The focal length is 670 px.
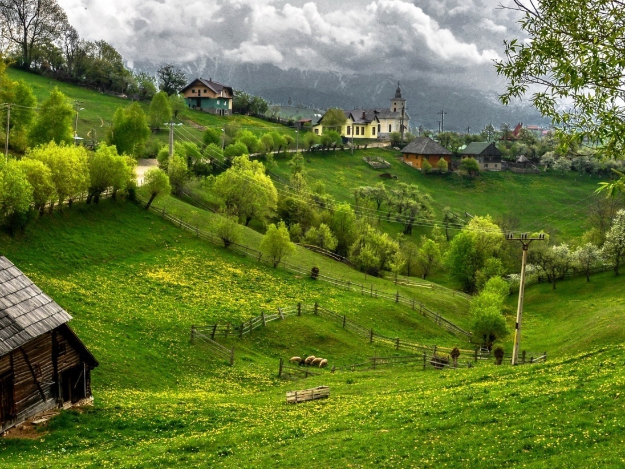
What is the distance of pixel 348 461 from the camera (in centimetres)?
2213

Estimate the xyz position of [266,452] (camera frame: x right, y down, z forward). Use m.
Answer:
(-1.68, 7.91, 24.26)

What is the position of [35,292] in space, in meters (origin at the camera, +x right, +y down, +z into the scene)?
(-13.51, 2.85, 32.28)

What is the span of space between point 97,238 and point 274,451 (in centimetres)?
4654

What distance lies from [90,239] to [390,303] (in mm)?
30477

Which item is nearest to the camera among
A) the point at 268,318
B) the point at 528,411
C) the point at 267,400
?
the point at 528,411

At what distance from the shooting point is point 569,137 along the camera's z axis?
1295 cm

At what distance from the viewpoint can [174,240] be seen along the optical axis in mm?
72580

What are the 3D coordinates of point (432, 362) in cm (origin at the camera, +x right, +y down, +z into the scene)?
(870, 932, 4893)

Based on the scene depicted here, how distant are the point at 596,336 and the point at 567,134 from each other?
41.4 m

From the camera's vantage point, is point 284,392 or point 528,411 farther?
point 284,392

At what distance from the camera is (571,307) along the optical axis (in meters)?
73.4

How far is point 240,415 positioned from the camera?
3150 centimetres

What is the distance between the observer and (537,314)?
75350 mm

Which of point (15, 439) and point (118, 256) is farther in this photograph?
point (118, 256)

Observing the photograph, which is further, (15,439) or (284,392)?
(284,392)

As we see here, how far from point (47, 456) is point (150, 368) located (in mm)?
15614

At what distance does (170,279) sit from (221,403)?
2874 cm

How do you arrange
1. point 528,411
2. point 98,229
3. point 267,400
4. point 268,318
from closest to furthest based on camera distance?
point 528,411 < point 267,400 < point 268,318 < point 98,229

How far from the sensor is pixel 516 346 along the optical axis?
4006 centimetres

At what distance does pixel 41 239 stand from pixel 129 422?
34796 mm

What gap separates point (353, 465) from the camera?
21603mm

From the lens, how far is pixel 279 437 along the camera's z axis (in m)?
26.2
